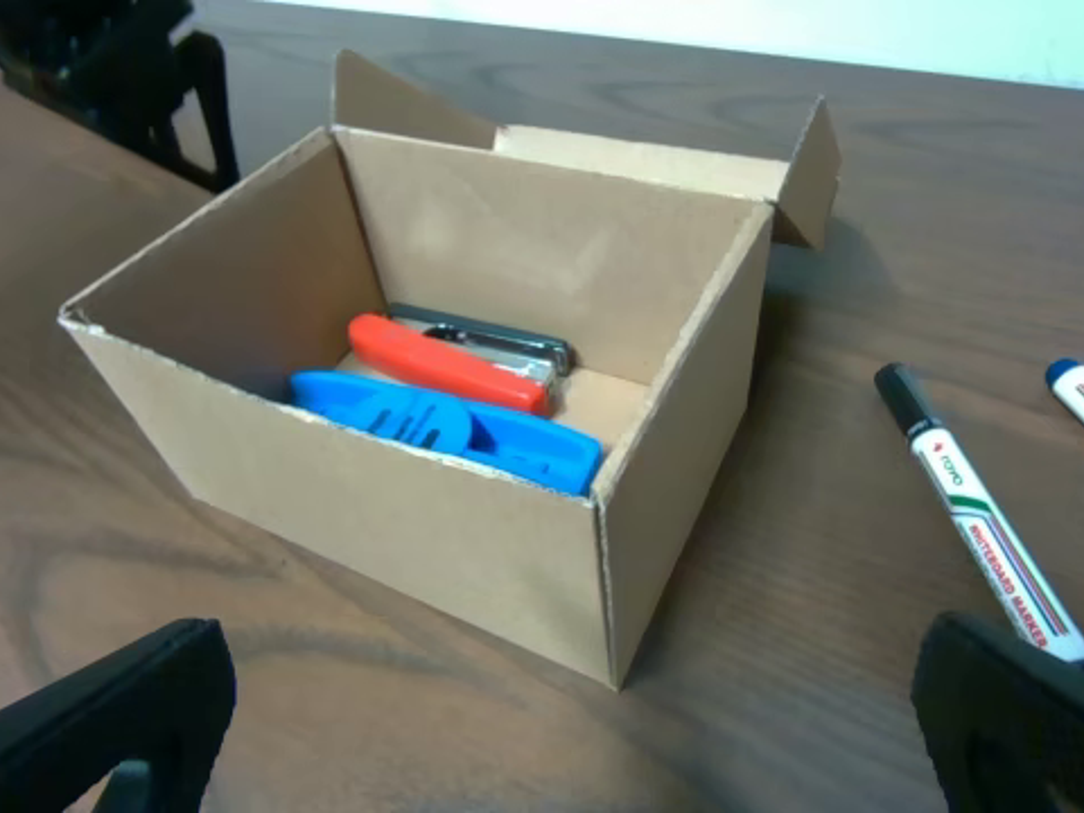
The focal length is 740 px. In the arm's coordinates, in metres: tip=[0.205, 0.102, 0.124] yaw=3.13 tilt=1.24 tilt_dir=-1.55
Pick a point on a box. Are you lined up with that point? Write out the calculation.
Box: at (583, 238)
Spot straight below the gripper: below the picture
Gap right in the picture ≈ 0.001 m
Gap up in the picture ≈ 0.201 m
Picture right, in the arm's axes = (cos(yaw), sin(yaw)) = (cos(3.13), sin(3.13)) = (-1.000, 0.012)
Picture up, in the arm's axes = (-sin(yaw), cos(yaw)) = (-0.012, -1.000)
Move = gap right × picture right + gap up × picture up = 0.001 × (-1.000, 0.012) + 0.201 × (-0.012, -1.000) = (-0.003, -0.201) m
New position = tip + move = (0.205, 0.102) + (-0.003, -0.201) = (0.202, -0.099) m
Distance to move = √((-0.003)² + (-0.201)²) = 0.201 m
Lined up (within 0.02 m)? 0.201 ≥ 0.02, so no
